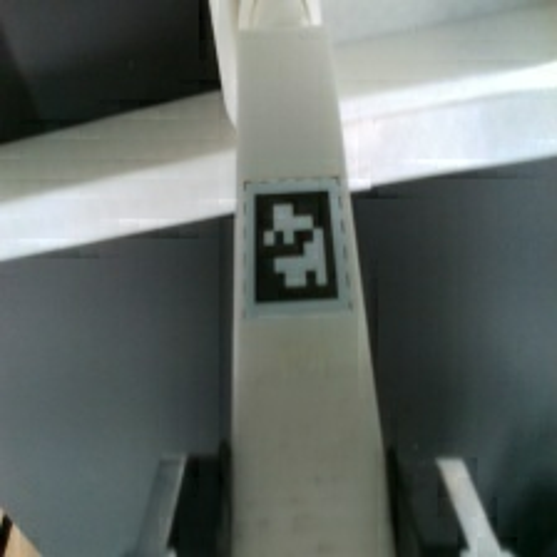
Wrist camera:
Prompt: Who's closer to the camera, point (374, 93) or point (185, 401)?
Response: Pretty sure it's point (374, 93).

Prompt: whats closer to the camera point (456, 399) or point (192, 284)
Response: Should be point (192, 284).

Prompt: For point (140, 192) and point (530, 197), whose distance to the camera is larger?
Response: Point (530, 197) is further.

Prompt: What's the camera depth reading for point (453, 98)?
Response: The camera is 0.166 metres from point (453, 98).

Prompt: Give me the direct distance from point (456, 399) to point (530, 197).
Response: Best guess: 0.116 metres.

